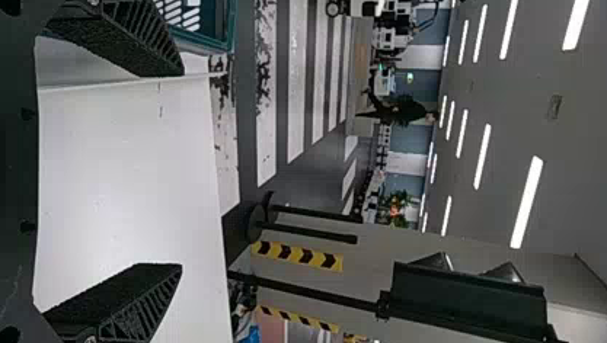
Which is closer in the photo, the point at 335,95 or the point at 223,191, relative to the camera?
the point at 223,191

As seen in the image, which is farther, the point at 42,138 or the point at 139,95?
the point at 139,95

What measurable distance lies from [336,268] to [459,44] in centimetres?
1005.7

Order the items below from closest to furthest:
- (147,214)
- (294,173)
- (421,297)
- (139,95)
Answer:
1. (139,95)
2. (147,214)
3. (421,297)
4. (294,173)

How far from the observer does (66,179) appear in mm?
365

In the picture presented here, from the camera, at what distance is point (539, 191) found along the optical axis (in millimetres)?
3488

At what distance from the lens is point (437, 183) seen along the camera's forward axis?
10704mm

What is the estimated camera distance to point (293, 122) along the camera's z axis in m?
3.421

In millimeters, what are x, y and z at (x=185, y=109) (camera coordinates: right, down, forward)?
(-208, -109, 554)

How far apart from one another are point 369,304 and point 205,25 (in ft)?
5.354

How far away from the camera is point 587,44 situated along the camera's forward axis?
2.935 metres

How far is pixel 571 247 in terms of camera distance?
9.115ft

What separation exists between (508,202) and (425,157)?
9.393 meters

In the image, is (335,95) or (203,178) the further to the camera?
(335,95)

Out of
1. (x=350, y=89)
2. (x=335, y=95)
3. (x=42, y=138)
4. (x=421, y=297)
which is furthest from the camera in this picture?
(x=350, y=89)

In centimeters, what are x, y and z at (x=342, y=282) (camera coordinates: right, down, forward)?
(32.3, 91.7, 260.1)

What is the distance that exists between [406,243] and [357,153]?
615.4cm

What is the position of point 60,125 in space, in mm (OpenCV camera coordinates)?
(-274, -52, 352)

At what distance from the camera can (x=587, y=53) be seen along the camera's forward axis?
2.917 metres

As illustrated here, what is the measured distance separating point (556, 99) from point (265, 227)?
10.876ft

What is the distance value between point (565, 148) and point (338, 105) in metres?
3.307

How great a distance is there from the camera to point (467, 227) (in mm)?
6260

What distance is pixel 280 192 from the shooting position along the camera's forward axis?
3.296 metres
